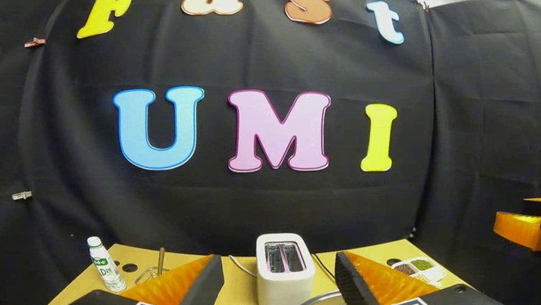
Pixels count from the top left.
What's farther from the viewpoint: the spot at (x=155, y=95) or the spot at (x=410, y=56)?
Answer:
spot at (x=410, y=56)
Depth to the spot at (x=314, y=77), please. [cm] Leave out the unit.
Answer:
82.2
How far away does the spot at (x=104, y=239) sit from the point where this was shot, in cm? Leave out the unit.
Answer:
71.4
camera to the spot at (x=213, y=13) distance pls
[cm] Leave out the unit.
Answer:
72.2
